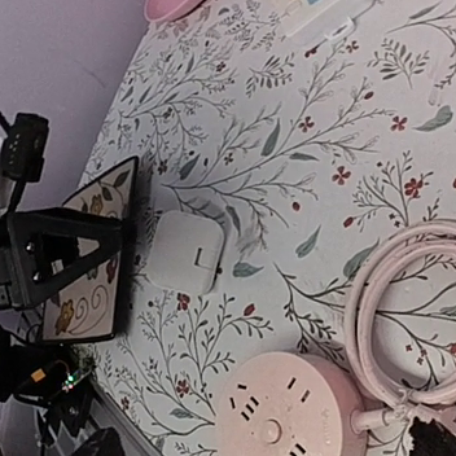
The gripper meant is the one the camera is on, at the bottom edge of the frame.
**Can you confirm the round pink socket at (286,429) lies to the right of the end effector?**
Yes.

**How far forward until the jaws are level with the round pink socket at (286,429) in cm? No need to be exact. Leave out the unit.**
10

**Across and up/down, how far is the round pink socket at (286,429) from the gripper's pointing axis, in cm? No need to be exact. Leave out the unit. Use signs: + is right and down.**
(1, 12)

